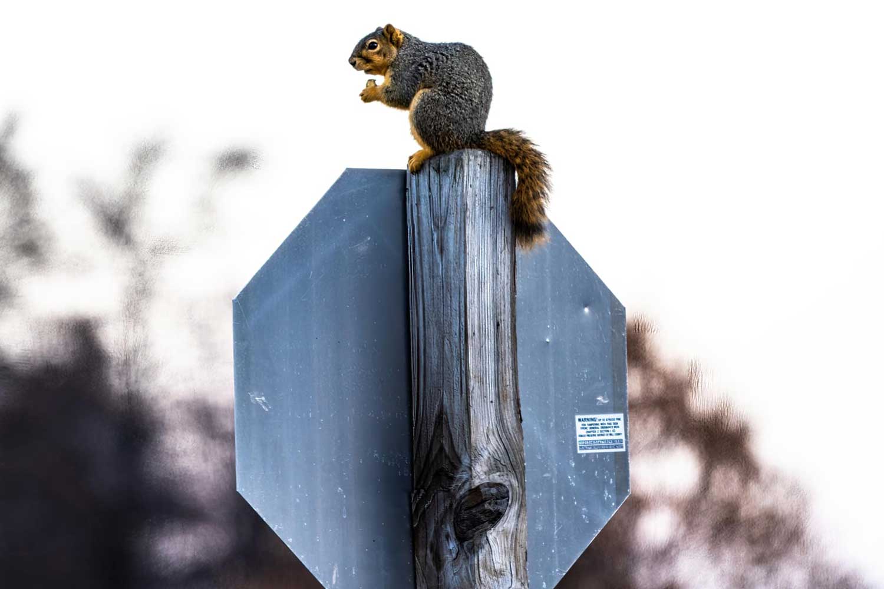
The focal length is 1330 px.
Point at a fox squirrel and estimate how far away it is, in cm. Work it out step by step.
Pixel: (452, 113)
Edges: (372, 32), (546, 222)
Size in pixels = √((546 - 372)² + (222 - 32)²) = 258 px
Physical size ≈ 37.0 cm
Distance from the camera = focal length · physical size / size in pixels = 1330 · 37.0 / 258 = 190.7 cm
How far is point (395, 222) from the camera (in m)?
1.760
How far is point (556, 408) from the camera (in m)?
1.785
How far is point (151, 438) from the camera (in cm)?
247.4
